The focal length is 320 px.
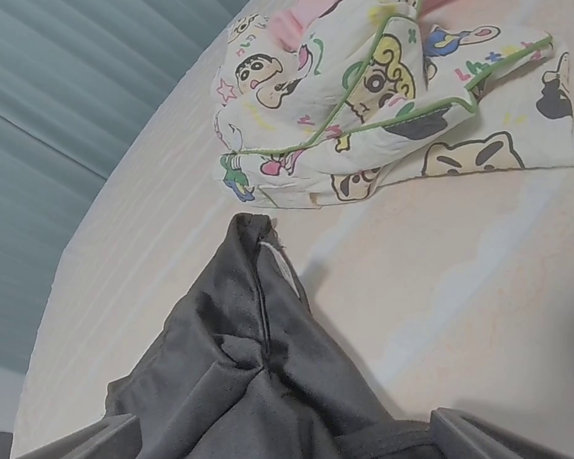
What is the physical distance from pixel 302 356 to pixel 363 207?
0.090 metres

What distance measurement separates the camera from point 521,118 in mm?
128

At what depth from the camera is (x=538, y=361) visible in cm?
8.6

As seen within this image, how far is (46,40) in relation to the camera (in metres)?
1.092

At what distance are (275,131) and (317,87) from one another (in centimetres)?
5.2

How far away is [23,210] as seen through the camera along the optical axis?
135.9 centimetres

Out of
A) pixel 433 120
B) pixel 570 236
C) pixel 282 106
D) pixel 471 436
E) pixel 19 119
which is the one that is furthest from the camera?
pixel 19 119

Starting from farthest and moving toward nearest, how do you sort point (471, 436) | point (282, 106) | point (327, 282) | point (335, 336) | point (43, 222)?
point (43, 222)
point (282, 106)
point (327, 282)
point (335, 336)
point (471, 436)

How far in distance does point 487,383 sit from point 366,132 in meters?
0.120

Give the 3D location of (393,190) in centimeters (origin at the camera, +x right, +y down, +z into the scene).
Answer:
(5.8, -2.1, 17.2)

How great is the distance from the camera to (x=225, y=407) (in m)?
0.144

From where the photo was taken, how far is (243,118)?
224 mm

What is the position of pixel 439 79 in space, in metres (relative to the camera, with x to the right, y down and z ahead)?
(0.081, -0.080, 0.155)

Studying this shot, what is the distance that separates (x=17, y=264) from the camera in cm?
145.0

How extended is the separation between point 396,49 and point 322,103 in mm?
48

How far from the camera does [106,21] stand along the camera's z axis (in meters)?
1.169

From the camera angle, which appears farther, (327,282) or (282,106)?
(282,106)

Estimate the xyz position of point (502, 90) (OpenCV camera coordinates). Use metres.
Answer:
(0.109, -0.072, 0.141)

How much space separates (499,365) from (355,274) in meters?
0.081

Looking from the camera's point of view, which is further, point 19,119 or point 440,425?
point 19,119

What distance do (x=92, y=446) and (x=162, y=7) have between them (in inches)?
65.20

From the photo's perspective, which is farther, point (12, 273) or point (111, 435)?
point (12, 273)

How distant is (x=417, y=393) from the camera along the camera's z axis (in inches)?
4.29
